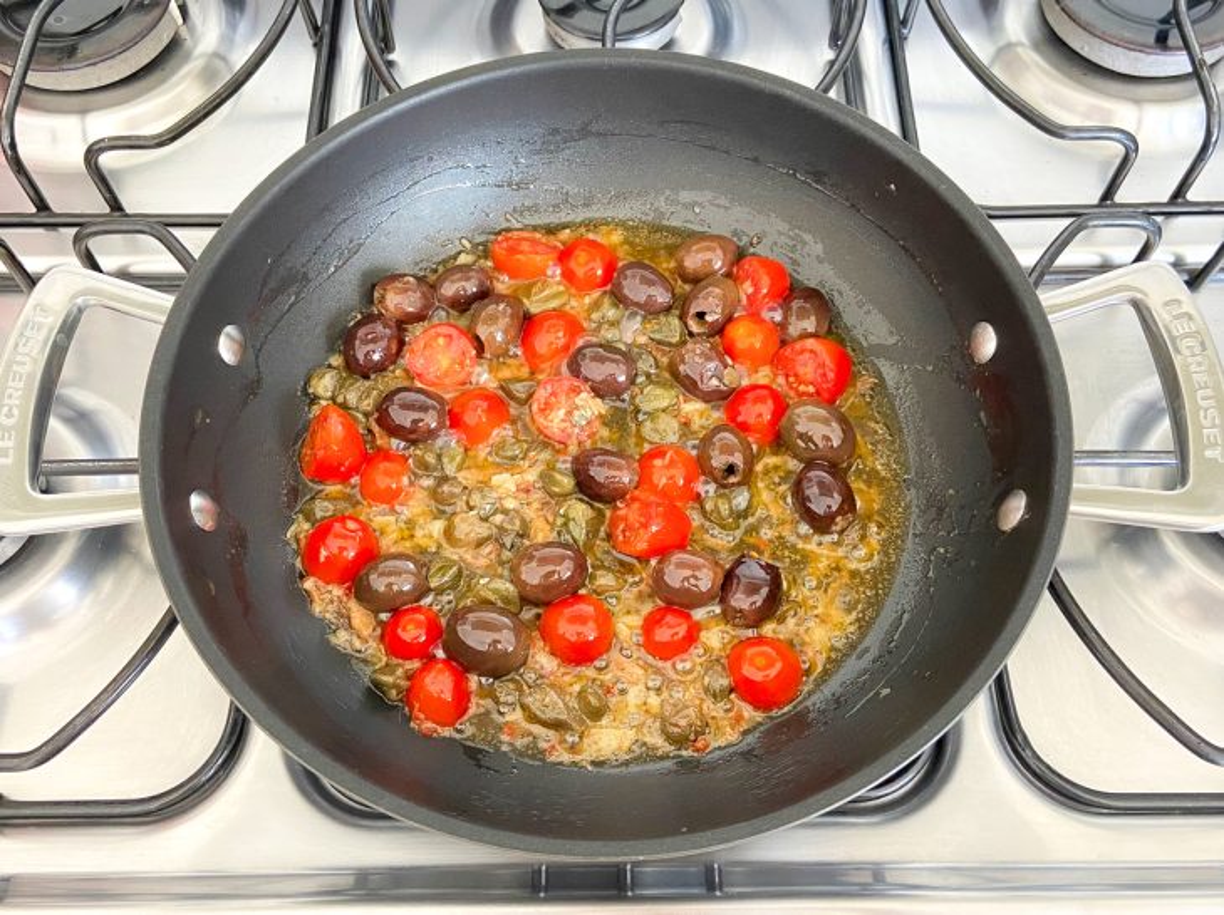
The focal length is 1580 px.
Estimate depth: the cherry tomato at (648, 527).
Close to 54.1 cm.
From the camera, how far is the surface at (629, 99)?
It's roughly 56.9 cm from the lens.
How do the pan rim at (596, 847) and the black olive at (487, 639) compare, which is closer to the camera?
The pan rim.
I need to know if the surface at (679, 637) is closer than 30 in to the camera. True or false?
true
